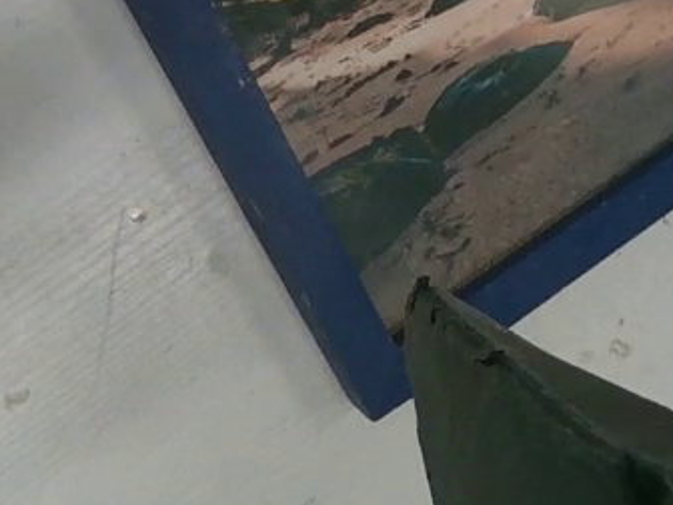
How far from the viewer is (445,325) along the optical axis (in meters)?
0.13

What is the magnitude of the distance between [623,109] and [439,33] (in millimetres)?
83

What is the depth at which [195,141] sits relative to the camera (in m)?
0.28

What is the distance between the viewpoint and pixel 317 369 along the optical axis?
31.9cm

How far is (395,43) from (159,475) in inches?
6.69

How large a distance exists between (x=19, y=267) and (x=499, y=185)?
0.562ft

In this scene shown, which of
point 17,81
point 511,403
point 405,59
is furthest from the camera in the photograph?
point 405,59

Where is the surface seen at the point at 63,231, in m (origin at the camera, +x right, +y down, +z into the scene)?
(-0.087, -0.007, 0.267)

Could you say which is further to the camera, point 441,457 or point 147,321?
point 147,321

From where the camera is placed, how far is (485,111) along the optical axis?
1.031 feet

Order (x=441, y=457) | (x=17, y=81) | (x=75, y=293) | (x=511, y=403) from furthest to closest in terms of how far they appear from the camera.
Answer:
(x=75, y=293) → (x=17, y=81) → (x=441, y=457) → (x=511, y=403)

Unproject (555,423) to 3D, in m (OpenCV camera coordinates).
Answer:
(0.021, 0.017, 0.090)

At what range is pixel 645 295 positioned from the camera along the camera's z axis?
37.4cm

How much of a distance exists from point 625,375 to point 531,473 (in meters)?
0.30

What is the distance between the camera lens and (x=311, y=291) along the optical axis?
29.9 centimetres

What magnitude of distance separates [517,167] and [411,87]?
0.173ft

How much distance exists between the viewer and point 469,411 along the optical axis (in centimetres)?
11.6

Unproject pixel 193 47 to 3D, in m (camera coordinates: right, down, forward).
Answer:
(-0.044, -0.063, 0.260)

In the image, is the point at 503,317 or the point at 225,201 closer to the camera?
the point at 225,201

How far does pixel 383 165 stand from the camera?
0.994 ft

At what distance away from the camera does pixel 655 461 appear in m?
0.08

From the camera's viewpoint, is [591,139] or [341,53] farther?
[591,139]
